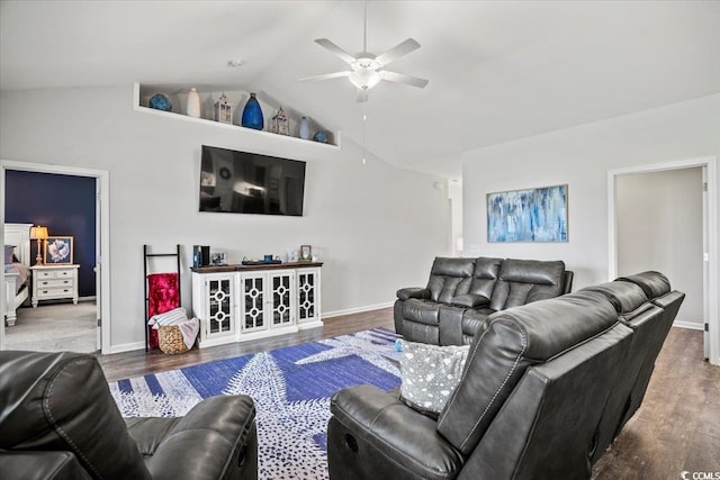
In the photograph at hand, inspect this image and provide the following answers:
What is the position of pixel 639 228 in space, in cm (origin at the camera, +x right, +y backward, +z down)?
(418, -536, -17)

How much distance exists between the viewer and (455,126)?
16.2 feet

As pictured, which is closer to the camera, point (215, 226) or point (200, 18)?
point (200, 18)

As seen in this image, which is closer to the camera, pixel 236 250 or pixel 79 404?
pixel 79 404

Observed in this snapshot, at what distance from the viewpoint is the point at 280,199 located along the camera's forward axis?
16.9ft

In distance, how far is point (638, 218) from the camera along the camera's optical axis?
538 cm

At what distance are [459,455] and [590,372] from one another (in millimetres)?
462

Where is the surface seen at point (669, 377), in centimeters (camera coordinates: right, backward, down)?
(272, -315, 121)

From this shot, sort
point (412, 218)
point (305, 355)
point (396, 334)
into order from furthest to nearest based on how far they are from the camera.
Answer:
point (412, 218), point (396, 334), point (305, 355)

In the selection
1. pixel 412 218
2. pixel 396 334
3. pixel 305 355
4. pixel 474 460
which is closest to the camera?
pixel 474 460

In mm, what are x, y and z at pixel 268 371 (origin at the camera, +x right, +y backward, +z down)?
(-837, -3273, 1202)

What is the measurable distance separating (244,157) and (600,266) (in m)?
4.62

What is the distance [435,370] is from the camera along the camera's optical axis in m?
1.33

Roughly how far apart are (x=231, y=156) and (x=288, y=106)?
1.36m

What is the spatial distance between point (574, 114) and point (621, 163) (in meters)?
0.78

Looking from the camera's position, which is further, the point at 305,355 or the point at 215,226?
the point at 215,226

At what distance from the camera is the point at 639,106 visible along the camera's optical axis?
384 centimetres

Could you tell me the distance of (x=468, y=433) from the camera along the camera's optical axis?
1.06 m

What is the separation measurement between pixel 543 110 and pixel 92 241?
8.48 m

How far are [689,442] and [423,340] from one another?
2227 millimetres

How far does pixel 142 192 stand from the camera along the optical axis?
411 cm

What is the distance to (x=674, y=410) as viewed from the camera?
2.52 metres

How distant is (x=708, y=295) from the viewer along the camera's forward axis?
140 inches
